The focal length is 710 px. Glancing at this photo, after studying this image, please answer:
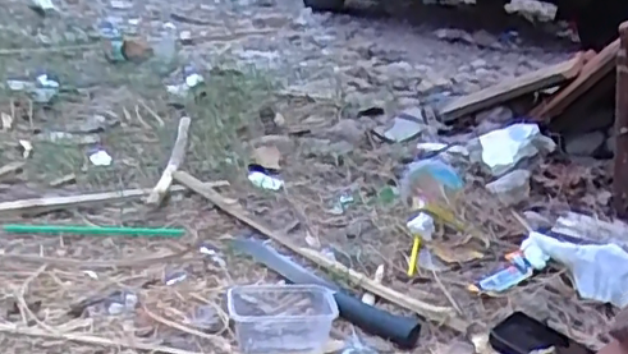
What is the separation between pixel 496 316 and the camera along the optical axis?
30.35 inches

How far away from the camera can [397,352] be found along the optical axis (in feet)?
2.320

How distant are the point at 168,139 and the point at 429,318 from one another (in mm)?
696

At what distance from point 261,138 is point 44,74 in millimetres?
600

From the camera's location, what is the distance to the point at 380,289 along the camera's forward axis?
2.664 feet

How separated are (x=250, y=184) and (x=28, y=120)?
49.3cm

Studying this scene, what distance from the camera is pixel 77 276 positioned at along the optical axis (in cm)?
78.8

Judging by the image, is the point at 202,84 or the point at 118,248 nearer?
the point at 118,248

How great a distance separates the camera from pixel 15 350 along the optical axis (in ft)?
2.157

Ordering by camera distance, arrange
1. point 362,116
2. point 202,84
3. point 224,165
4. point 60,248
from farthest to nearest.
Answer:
1. point 202,84
2. point 362,116
3. point 224,165
4. point 60,248

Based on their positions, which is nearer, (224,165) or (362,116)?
(224,165)

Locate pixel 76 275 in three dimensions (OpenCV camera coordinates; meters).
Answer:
(-0.261, 0.108, 0.791)

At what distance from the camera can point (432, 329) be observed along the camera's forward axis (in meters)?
0.744

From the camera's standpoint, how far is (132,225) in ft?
2.991

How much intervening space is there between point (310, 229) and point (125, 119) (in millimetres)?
543

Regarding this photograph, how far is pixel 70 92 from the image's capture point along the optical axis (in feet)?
4.894

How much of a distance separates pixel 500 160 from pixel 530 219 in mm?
168

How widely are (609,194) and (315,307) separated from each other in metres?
0.646

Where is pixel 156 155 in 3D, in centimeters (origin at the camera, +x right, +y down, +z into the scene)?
(-25.9, -3.6, 118.4)

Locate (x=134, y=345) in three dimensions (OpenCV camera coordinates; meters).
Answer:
(-0.169, 0.159, 0.678)

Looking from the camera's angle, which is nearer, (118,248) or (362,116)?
(118,248)

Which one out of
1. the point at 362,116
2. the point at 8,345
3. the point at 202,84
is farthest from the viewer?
the point at 202,84

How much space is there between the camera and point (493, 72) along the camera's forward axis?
2.046 meters
